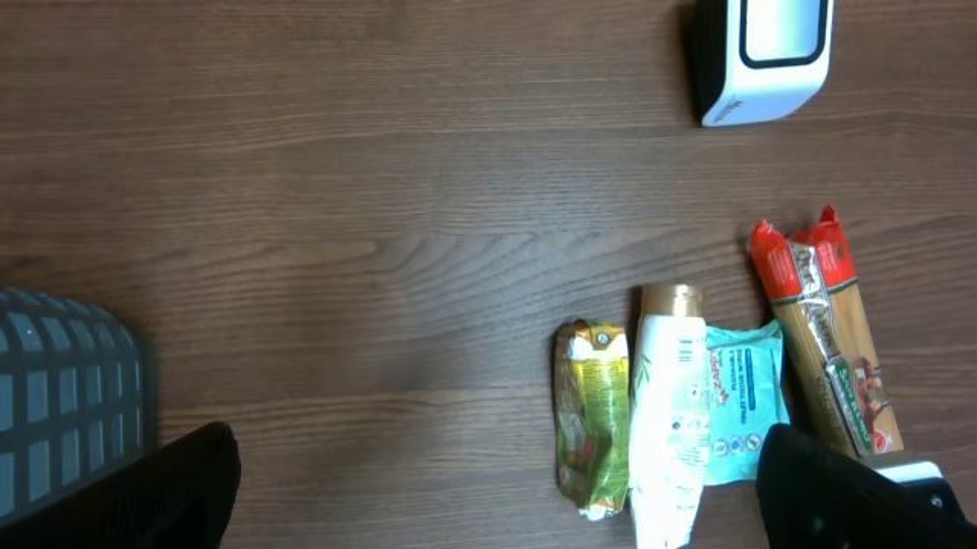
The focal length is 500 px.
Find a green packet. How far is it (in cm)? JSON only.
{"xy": [591, 343], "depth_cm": 36.1}
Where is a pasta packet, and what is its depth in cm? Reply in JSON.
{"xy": [805, 266], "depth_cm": 40.3}
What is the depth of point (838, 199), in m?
0.452
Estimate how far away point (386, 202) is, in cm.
41.0
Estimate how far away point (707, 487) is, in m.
0.416
